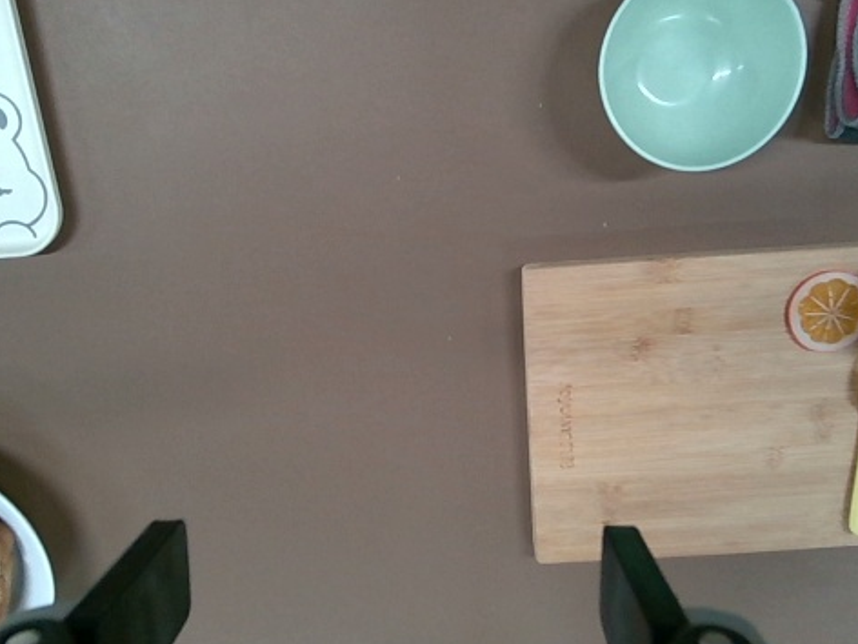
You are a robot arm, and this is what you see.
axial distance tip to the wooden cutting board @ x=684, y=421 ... 339 mm
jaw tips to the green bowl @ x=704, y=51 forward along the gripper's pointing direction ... 301 mm
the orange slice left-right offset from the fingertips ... right by 277 mm
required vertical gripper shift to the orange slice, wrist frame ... up by 9 mm
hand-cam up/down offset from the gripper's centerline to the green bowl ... up by 175 mm
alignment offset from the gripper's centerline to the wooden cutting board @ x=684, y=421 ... right by 186 mm, down by 78 mm
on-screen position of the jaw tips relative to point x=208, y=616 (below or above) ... above
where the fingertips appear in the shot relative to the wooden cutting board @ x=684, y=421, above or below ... below
